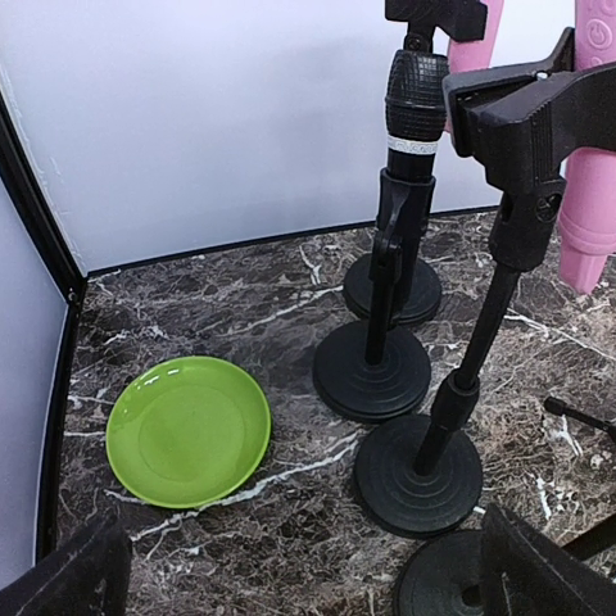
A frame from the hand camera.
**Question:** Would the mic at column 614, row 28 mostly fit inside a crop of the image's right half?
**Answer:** Yes.

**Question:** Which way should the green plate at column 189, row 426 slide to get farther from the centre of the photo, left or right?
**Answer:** Left.

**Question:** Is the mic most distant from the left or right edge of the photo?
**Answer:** Left.

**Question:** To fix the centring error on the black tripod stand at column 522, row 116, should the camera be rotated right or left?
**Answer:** Right.

